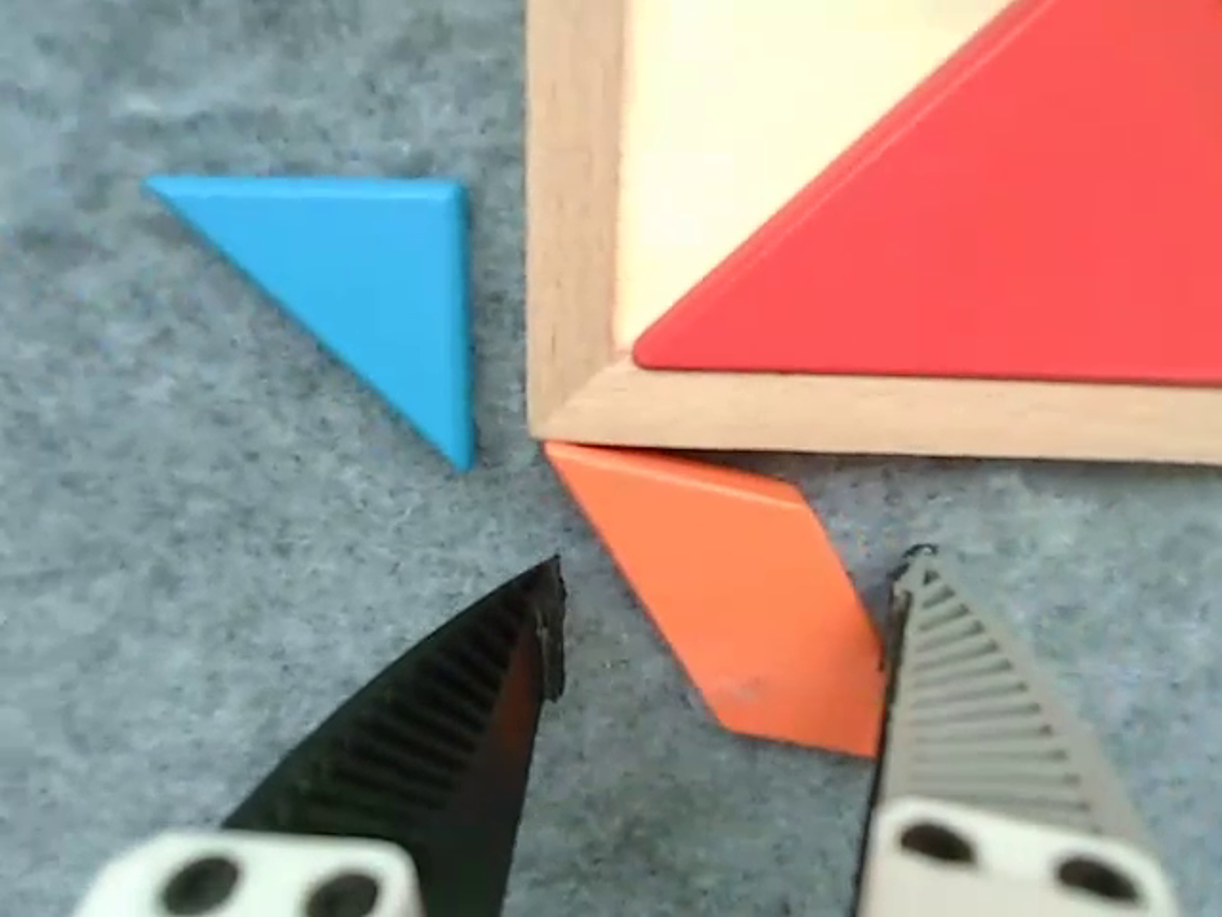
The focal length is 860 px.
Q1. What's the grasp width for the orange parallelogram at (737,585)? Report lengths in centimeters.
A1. 2.6 centimeters

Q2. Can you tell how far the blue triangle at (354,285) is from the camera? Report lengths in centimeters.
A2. 9.8 centimeters

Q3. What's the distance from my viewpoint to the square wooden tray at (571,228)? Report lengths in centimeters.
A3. 9.6 centimeters

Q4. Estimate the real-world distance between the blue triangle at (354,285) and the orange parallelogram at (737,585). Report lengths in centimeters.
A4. 6.0 centimeters

